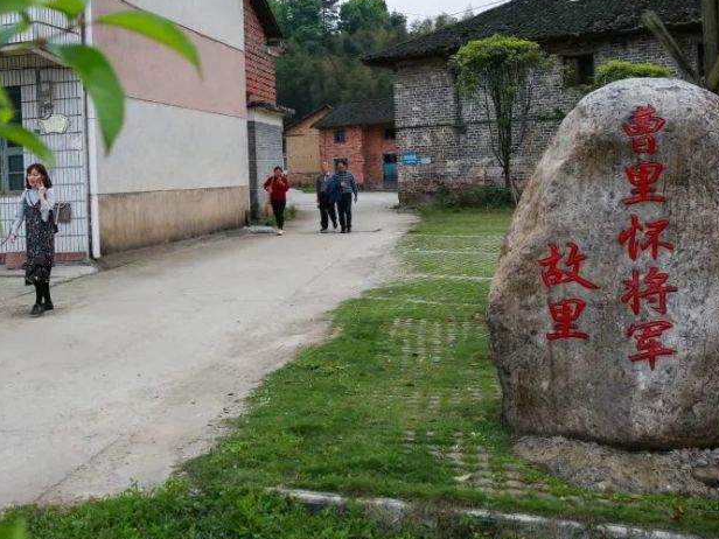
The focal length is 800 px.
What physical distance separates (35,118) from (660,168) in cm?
975

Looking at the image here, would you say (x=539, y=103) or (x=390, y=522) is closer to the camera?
(x=390, y=522)

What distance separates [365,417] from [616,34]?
19.3 meters

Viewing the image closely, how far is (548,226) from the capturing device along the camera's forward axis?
4322 millimetres

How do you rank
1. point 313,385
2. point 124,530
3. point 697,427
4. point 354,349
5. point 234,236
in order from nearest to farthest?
point 124,530, point 697,427, point 313,385, point 354,349, point 234,236

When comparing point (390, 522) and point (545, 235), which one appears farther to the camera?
point (545, 235)

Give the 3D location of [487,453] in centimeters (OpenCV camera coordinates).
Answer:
(69, 98, 437)

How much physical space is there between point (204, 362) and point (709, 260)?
400 cm

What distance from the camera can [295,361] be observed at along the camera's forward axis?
633 cm

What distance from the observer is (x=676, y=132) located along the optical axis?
4.18 m

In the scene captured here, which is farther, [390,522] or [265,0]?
[265,0]

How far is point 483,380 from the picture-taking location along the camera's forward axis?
18.9ft

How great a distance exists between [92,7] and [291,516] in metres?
10.3

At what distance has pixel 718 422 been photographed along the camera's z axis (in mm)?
4181

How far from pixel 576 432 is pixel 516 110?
63.8 ft

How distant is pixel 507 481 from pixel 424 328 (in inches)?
138

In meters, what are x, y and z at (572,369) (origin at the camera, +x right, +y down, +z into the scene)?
(1.14, 0.53, 4.32)

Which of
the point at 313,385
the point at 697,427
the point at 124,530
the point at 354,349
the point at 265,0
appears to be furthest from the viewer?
the point at 265,0

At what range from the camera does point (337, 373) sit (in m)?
5.92

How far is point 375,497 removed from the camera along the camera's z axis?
146 inches

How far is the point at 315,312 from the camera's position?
850 cm

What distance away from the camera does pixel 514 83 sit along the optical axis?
2048 cm

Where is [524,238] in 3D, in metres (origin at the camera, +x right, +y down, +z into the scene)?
(0.91, -0.17, 4.42)
